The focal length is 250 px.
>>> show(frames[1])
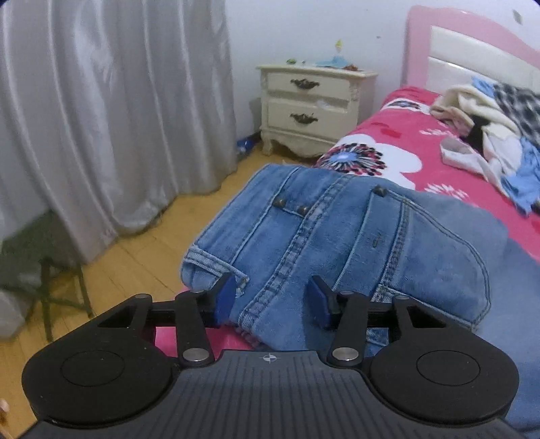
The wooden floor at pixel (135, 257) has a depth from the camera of 87.4 cm.
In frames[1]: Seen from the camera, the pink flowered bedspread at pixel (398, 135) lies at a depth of 45.4 cm.
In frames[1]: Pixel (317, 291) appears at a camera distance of 11.4 cm.
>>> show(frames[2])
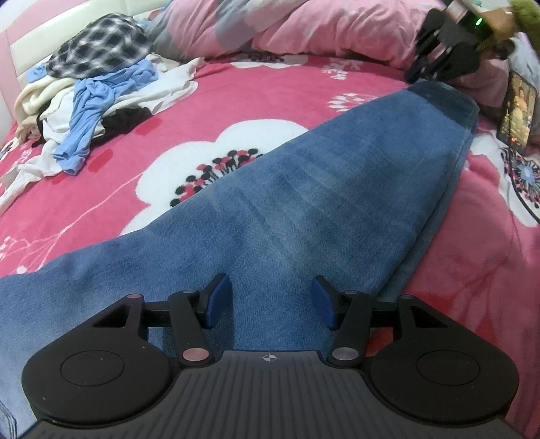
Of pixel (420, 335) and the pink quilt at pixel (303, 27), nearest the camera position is pixel (420, 335).
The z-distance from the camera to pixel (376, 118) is 25.9 cm.
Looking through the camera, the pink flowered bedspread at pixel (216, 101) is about 35.4 cm away.
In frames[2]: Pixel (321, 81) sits 37.6 cm from the camera.
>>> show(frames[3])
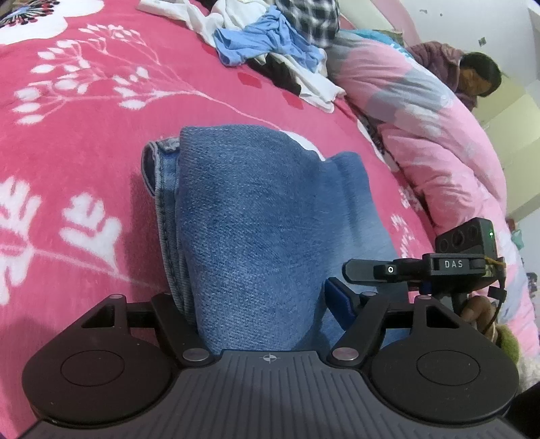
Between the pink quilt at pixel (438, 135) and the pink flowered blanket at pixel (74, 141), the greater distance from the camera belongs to the pink quilt.
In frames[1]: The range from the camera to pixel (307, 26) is 120.5 cm.
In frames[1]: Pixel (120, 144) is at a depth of 79.4 cm.
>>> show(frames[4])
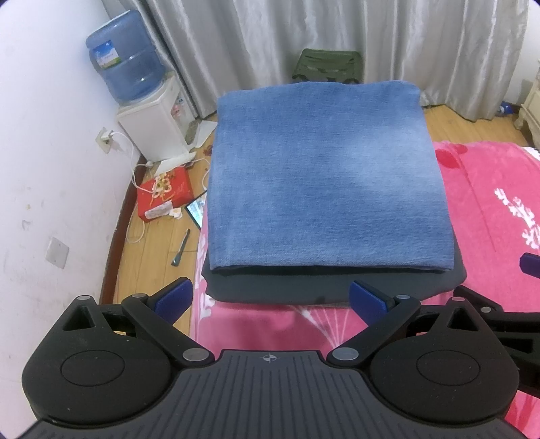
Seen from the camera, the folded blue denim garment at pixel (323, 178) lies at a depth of 24.5 cm.
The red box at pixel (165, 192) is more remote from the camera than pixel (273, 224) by 76.2 cm.
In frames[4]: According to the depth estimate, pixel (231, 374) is 5.3 cm from the camera.
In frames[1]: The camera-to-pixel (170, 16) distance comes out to 68.5 cm.
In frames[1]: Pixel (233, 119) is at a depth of 121.4 cm.
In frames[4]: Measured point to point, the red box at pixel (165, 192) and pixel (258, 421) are 107.4 cm apart.
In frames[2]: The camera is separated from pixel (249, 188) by 18.9 cm.
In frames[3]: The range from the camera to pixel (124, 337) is 6.2 cm.
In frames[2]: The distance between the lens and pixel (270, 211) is 18.0 cm.
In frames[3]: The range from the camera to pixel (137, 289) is 12.1 cm.
